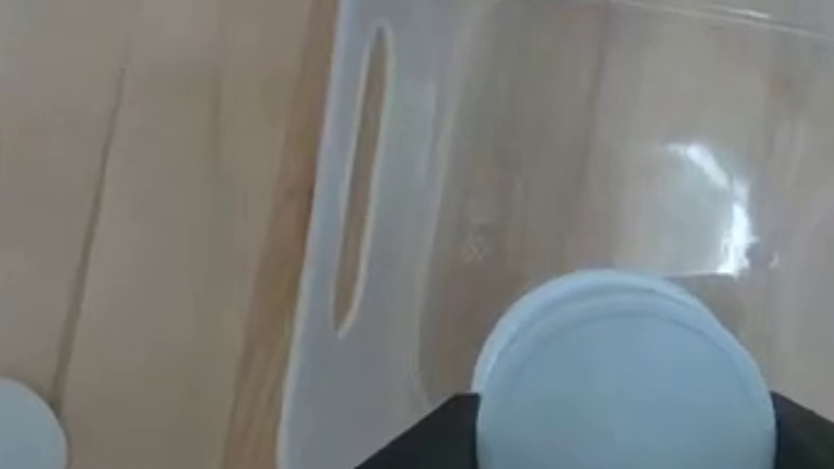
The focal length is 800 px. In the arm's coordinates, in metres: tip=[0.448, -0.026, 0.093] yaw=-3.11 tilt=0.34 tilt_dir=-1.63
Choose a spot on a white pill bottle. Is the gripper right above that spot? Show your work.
White pill bottle: at (626, 430)
Going straight down, the gripper lands at: (614, 426)
Error right in the image ≈ 0.000 m
Error up in the image ≈ 0.002 m
Image right, in the arm's axes = (cos(yaw), sin(yaw)) = (cos(-3.11), sin(-3.11)) = (-1.000, -0.032)
Image up, in the arm's axes = (-sin(yaw), cos(yaw)) = (0.032, -1.000)
Move = error right · image right + error up · image up = 0.000 · (-1.000, -0.032) + 0.002 · (0.032, -1.000) = (0.000, -0.002) m
Target = tip + move = (0.448, -0.026) + (0.000, -0.002) = (0.448, -0.028) m
Length of the move = √(0.000² + (-0.002)²) = 0.002 m
Lined up (within 0.02 m)? 0.002 < 0.02, so yes
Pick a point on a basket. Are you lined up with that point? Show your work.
Basket: at (737, 232)
Going straight down, the gripper lands at: (614, 426)
Error right in the image ≈ 0.046 m
Error up in the image ≈ 0.032 m
Image right, in the arm's axes = (cos(yaw), sin(yaw)) = (cos(-3.11), sin(-3.11)) = (-1.000, -0.032)
Image up, in the arm's axes = (-sin(yaw), cos(yaw)) = (0.032, -1.000)
Move = error right · image right + error up · image up = 0.046 · (-1.000, -0.032) + 0.032 · (0.032, -1.000) = (-0.045, -0.033) m
Target = tip + move = (0.448, -0.026) + (-0.045, -0.033) = (0.403, -0.059) m
Length of the move = √((-0.045)² + (-0.033)²) = 0.056 m
Lined up (within 0.02 m)? 0.056 ≥ 0.02, so no
